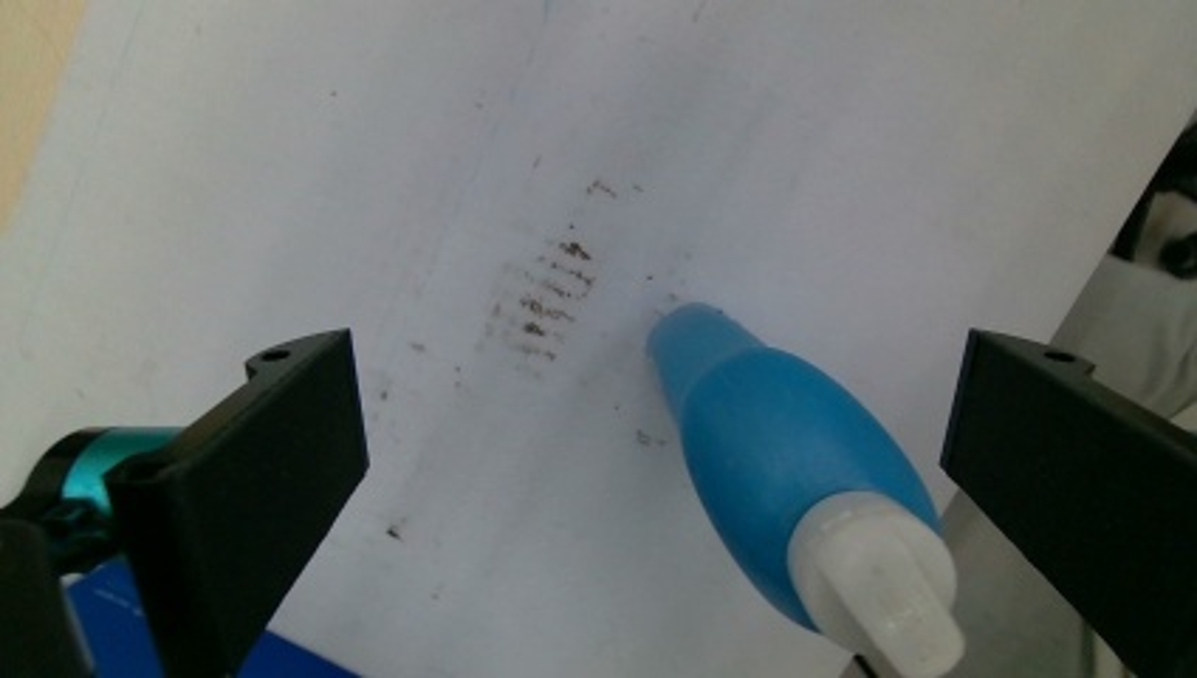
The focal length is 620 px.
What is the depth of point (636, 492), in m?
0.328
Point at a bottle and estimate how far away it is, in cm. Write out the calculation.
Location: (811, 492)
Edges: (727, 547), (889, 439)
Span in pixels = √((889 - 727)² + (547 - 439)²) = 195 px
Physical span ≈ 5.0 cm
Depth = focal length · physical span / span in pixels = 620 · 5.0 / 195 = 15.9 cm
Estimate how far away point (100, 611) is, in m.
0.312
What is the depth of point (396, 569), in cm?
33.6
